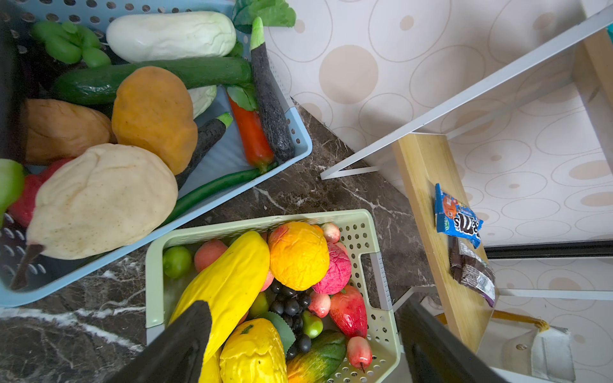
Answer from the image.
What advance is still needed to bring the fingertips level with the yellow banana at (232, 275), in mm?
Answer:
83
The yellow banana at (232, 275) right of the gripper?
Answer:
No
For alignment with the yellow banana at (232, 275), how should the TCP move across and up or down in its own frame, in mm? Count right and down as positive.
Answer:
[-64, 65]
